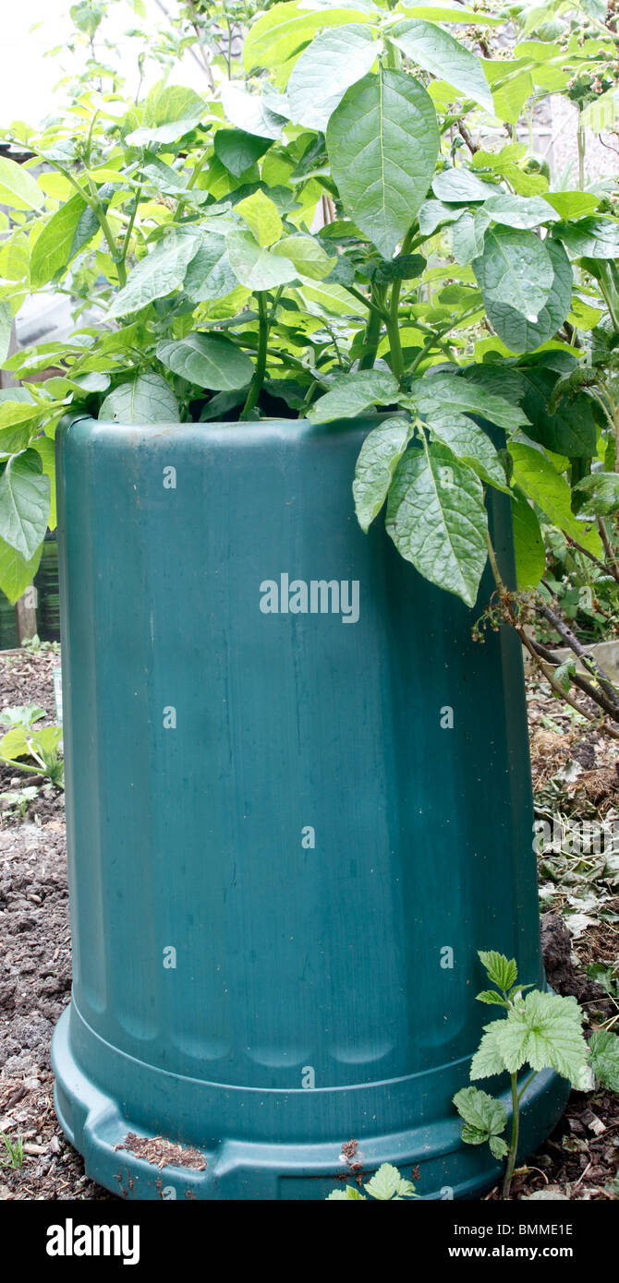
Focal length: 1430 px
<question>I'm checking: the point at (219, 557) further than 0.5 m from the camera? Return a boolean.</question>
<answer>true</answer>
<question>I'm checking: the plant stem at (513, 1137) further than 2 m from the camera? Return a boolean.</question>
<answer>false</answer>
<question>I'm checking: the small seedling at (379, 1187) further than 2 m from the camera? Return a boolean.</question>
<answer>false</answer>
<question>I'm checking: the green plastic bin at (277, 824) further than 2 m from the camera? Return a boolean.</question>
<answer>false</answer>
